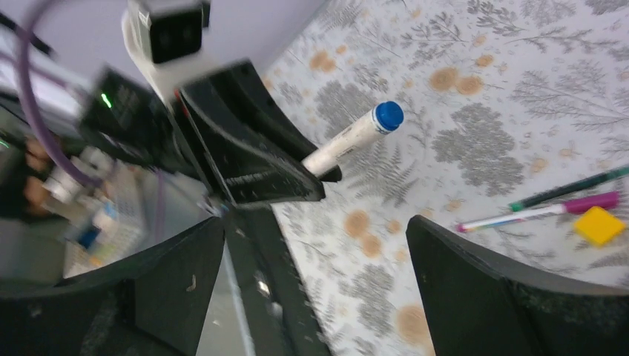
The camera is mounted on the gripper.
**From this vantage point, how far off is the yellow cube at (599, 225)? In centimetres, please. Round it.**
around 27 cm

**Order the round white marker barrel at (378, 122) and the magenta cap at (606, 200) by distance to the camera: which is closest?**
the round white marker barrel

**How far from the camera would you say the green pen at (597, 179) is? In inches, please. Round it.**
around 12 in

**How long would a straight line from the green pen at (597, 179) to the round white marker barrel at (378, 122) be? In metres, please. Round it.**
around 0.28 m

